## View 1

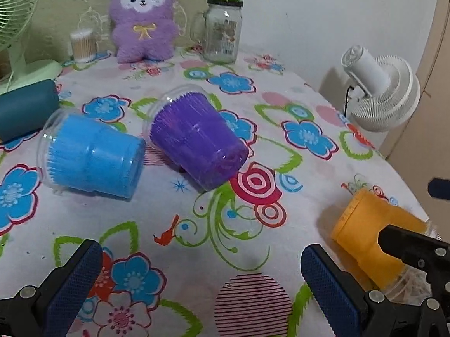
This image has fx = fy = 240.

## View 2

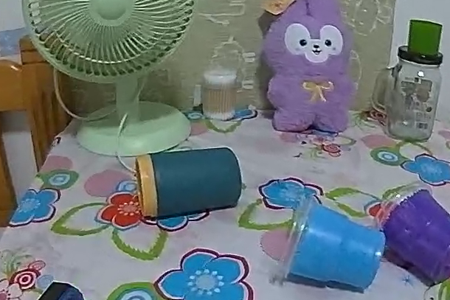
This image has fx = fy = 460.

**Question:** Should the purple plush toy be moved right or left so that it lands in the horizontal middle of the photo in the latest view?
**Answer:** Left

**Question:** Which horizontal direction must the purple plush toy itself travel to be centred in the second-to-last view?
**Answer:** Right

